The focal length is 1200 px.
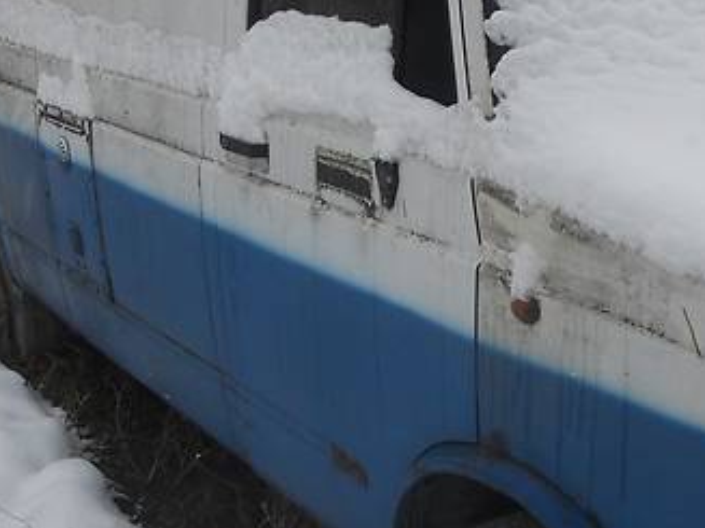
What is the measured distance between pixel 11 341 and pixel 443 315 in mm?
3239

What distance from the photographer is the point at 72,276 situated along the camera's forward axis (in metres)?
4.23

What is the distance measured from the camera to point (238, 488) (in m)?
4.02

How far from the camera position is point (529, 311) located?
82.0 inches

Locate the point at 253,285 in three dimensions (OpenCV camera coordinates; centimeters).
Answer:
(-24, 5, 301)

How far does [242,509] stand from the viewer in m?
3.90

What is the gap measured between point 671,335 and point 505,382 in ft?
1.46

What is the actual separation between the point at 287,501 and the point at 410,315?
3.55 ft

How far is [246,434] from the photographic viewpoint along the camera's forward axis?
3.28 metres

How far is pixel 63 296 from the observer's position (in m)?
4.39

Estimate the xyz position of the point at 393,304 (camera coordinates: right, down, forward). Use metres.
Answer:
(0.09, 0.08, 2.49)

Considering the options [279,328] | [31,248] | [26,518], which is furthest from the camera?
[31,248]

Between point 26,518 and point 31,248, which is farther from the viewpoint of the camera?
point 31,248

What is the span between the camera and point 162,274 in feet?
11.5

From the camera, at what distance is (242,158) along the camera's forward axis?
2.94 metres

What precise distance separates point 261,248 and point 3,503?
1454mm

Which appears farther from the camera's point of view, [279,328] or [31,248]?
[31,248]

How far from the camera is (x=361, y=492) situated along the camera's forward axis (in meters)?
2.78

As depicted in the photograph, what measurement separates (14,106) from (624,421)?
10.2ft

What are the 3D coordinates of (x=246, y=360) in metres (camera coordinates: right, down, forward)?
(-0.26, 0.25, 3.13)

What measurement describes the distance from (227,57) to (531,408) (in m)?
1.30

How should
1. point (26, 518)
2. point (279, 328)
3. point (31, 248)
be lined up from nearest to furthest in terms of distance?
point (279, 328), point (26, 518), point (31, 248)
